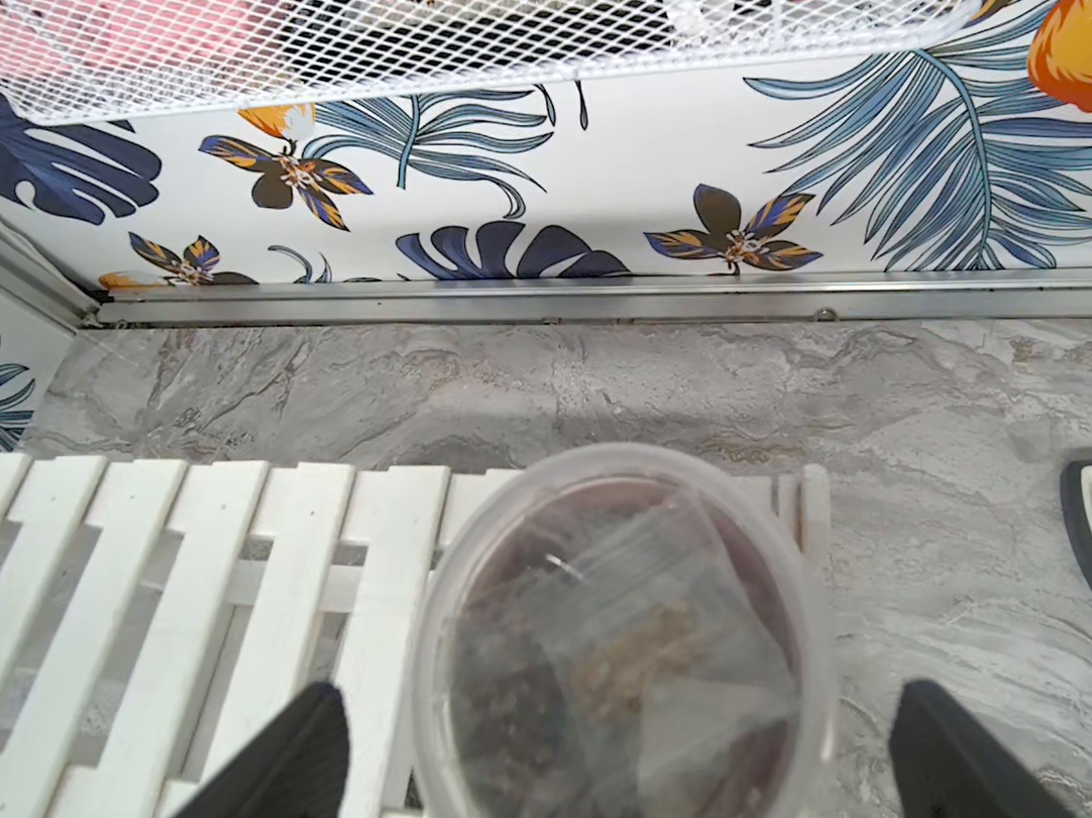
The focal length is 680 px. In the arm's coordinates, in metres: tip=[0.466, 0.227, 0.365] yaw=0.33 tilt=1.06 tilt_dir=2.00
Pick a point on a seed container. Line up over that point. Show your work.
Seed container: pixel (619, 666)
Where the gripper would land: (640, 731)
Offset right in the image ≈ -0.003 m
Offset up in the image ≈ 0.009 m
Image right, in the arm's axes = (cos(yaw), sin(yaw)) = (cos(0.33), sin(0.33)) = (0.946, 0.324)
Image up, in the arm's axes = (-sin(yaw), cos(yaw)) = (-0.324, 0.946)
Move = offset right × image right + offset up × image up = -0.003 × (0.946, 0.324) + 0.009 × (-0.324, 0.946) = (-0.006, 0.008) m
Target = tip + move = (0.466, 0.227) + (-0.006, 0.008) = (0.460, 0.235) m
Length of the move = √((-0.006)² + 0.008²) = 0.010 m
Already lined up (within 0.02 m)? 0.010 < 0.02, so yes
